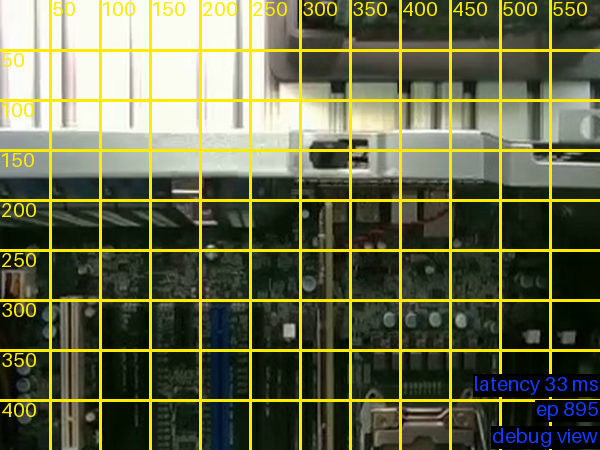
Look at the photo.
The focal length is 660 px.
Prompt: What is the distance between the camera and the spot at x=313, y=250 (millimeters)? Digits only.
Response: 376

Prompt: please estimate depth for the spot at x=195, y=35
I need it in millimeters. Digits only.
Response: 398

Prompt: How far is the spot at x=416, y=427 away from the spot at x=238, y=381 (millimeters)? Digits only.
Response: 105

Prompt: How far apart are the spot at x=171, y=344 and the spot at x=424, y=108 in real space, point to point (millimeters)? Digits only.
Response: 205

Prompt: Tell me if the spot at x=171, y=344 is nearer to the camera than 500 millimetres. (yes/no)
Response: yes

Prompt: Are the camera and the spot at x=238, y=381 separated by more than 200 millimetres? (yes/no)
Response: yes

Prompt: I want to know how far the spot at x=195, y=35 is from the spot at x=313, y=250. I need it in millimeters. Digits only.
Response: 145

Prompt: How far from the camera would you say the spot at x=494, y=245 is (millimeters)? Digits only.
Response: 382

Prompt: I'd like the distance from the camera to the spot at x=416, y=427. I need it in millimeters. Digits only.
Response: 364

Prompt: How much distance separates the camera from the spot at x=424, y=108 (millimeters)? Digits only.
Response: 405

